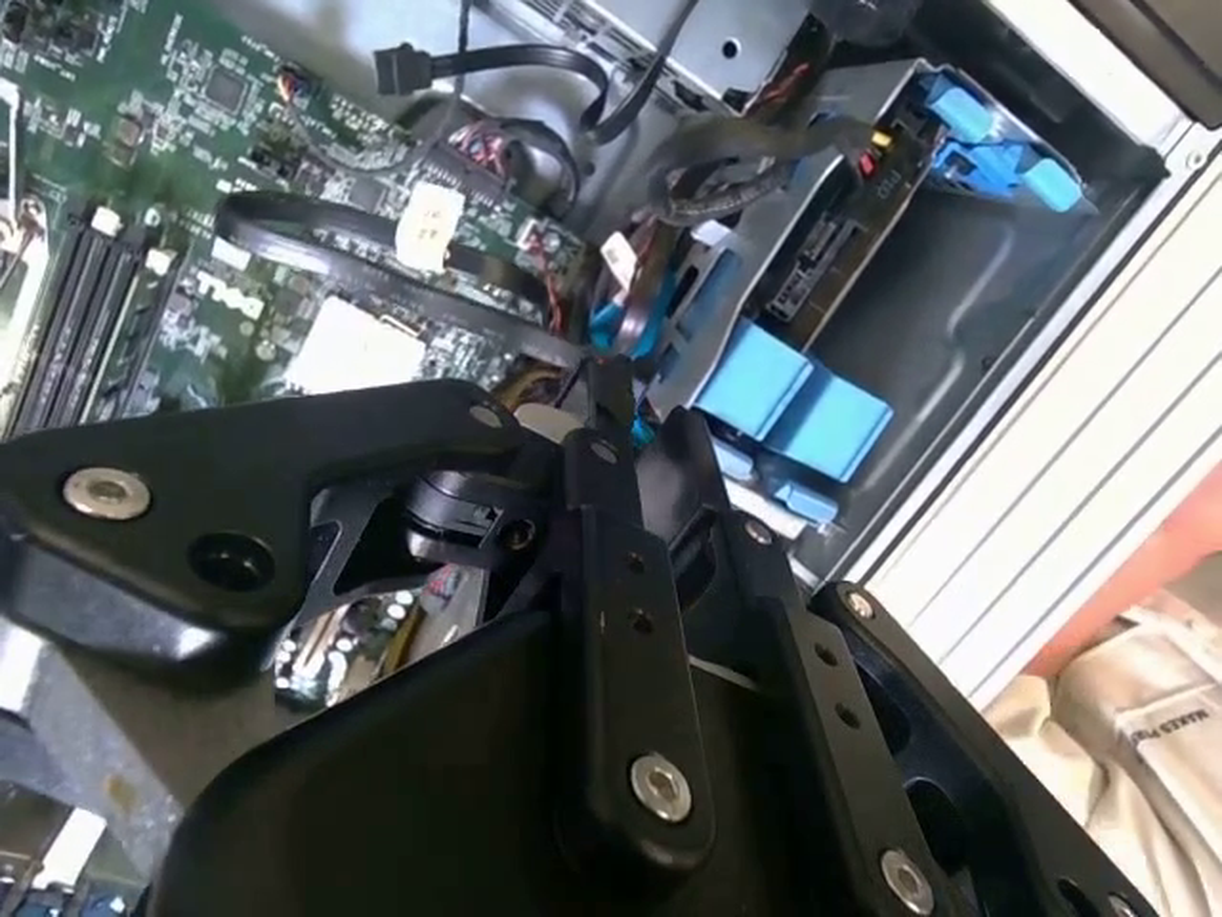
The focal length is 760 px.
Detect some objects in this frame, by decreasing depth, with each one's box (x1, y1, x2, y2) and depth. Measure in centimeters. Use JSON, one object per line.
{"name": "black cable", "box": [487, 118, 582, 220], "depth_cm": 28.6}
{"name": "green motherboard", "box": [0, 0, 586, 434], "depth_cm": 27.2}
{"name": "black cable connector", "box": [374, 44, 433, 96], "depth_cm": 25.2}
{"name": "black cable", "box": [374, 44, 611, 132], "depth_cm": 25.2}
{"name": "black cable", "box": [590, 0, 699, 145], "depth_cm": 22.7}
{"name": "black cable", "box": [447, 243, 548, 308], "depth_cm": 19.5}
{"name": "black cable", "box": [216, 193, 582, 367], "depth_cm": 16.4}
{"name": "black cable", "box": [645, 117, 874, 225], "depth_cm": 14.5}

